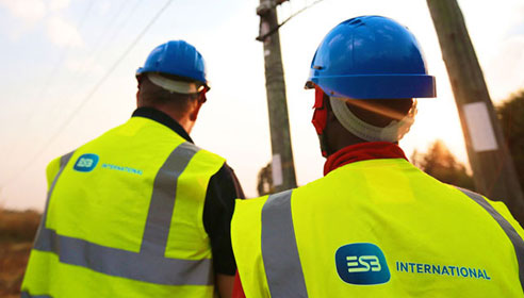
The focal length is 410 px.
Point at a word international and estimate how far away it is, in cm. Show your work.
Location: (442, 270)
Endpoints: (396, 266), (490, 277)
Apparent size = sqrt((490 - 396)**2 + (277 - 266)**2) = 95 px
Physical size ~ 16.2 cm
Depth = focal length * physical size / apparent size = 410 * 16.2 / 95 = 69.9 cm
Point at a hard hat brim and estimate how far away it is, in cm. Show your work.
Location: (376, 86)
Endpoints: (306, 84), (435, 86)
Apparent size = sqrt((435 - 306)**2 + (86 - 84)**2) = 129 px
Physical size ~ 29.6 cm
Depth = focal length * physical size / apparent size = 410 * 29.6 / 129 = 94.1 cm
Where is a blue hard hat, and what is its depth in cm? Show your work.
Location: (371, 62)
Endpoints: (314, 55), (434, 77)
Apparent size = sqrt((434 - 314)**2 + (77 - 55)**2) = 122 px
Physical size ~ 28.5 cm
Depth = focal length * physical size / apparent size = 410 * 28.5 / 122 = 95.8 cm
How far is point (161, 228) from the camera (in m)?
1.091
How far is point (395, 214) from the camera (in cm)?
75.6
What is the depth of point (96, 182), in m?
1.166
